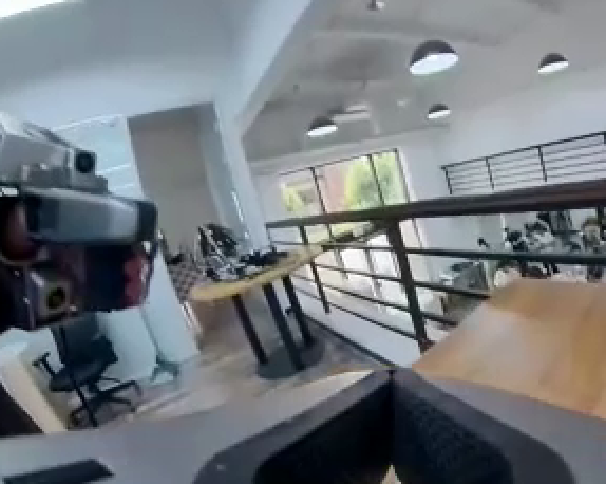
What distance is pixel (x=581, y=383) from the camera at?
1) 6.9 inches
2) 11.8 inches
2) 11.8 inches
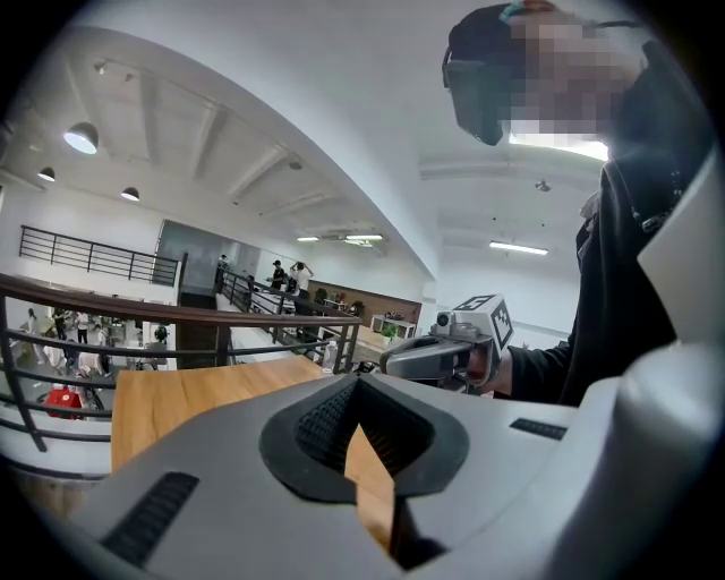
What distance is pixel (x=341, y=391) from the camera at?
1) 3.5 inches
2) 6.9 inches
1) 3.5 inches
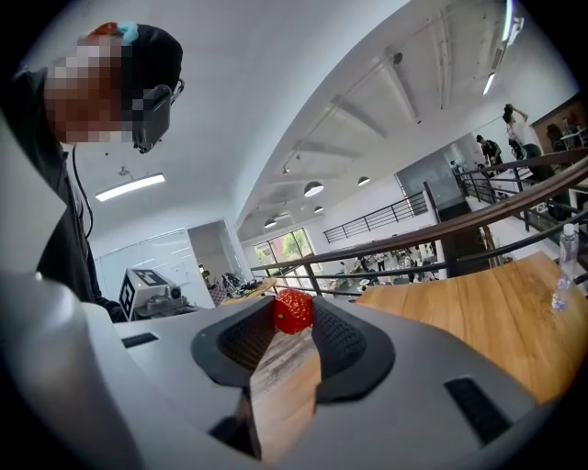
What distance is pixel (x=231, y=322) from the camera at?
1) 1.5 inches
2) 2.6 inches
2) 2.6 inches
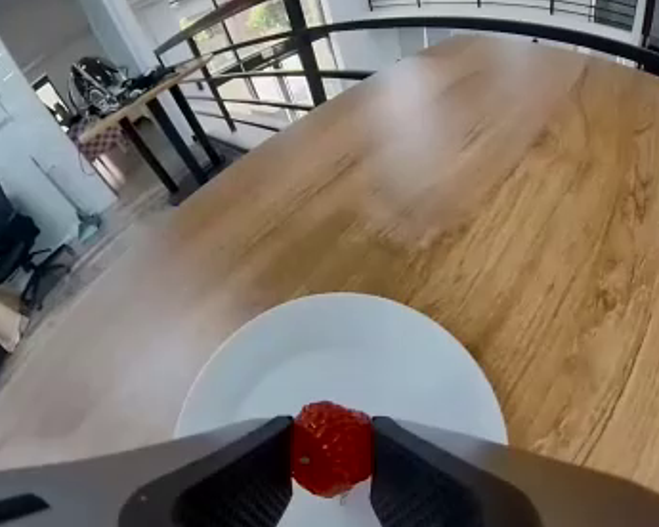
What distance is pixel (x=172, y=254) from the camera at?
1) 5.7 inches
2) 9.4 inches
2) 9.4 inches
